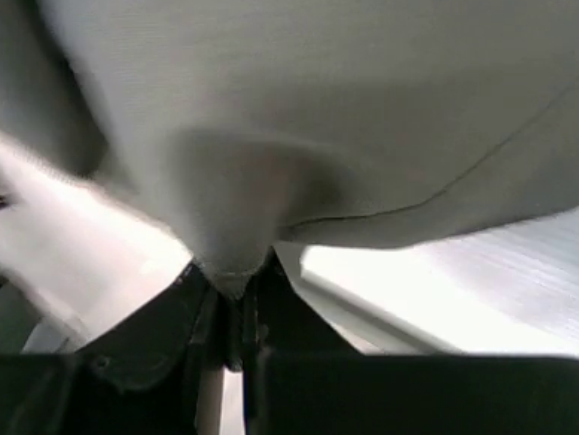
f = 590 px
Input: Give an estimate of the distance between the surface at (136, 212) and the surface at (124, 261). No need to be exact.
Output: 107 mm
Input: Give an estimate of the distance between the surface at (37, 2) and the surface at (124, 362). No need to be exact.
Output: 70 mm
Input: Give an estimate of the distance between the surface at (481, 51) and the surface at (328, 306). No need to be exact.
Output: 174 mm
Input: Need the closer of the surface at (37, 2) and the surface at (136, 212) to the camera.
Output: the surface at (37, 2)
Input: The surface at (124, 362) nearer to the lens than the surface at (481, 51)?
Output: yes
